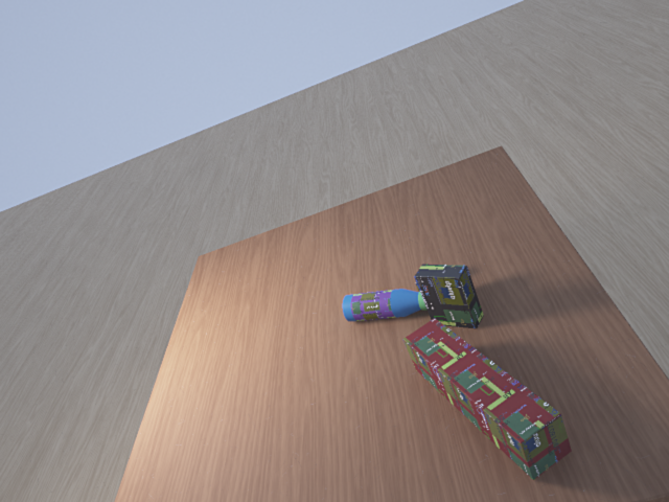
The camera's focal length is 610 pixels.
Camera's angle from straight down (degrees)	62
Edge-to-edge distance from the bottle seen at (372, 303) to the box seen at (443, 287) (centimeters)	0.9
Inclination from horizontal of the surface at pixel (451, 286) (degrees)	90
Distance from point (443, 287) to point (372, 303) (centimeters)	14.0
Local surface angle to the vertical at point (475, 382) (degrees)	90
